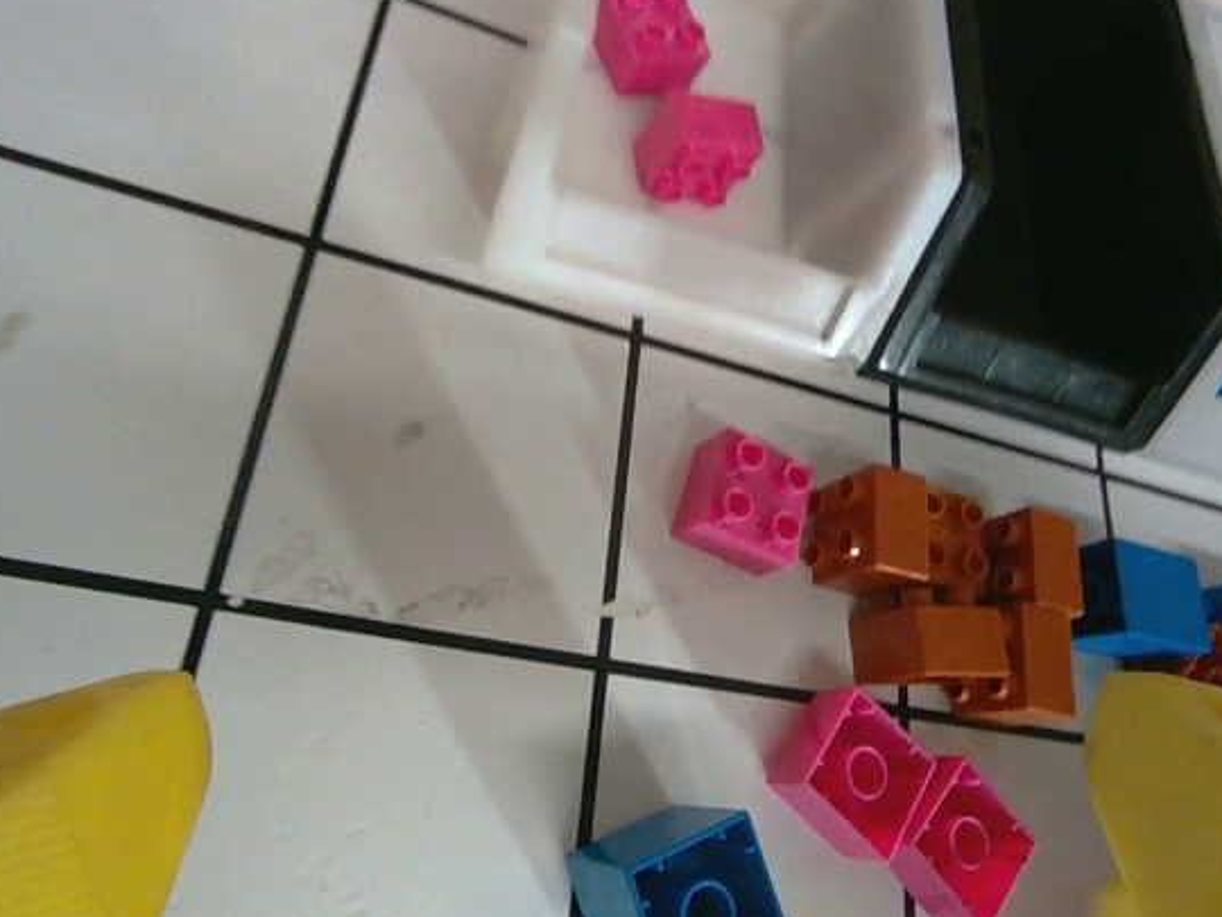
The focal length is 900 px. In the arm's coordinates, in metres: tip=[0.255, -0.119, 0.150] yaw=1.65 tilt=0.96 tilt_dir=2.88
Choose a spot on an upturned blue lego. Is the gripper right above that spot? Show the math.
Upturned blue lego: at (682, 886)
Going straight down, the gripper lands at: (384, 757)
Offset right in the image ≈ 0.058 m
Offset up in the image ≈ -0.026 m
Image right, in the arm's axes = (cos(yaw), sin(yaw)) = (cos(1.65), sin(1.65)) = (-0.079, 0.997)
Image up, in the arm's axes = (-sin(yaw), cos(yaw)) = (-0.997, -0.079)
Move = offset right · image right + offset up · image up = 0.058 · (-0.079, 0.997) + (-0.026) · (-0.997, -0.079) = (0.021, 0.060) m
Goal = tip + move = (0.255, -0.119) + (0.021, 0.060) = (0.276, -0.059) m
Distance to move = √(0.021² + 0.060²) = 0.064 m
Lined up (within 0.02 m)? 0.064 ≥ 0.02, so no
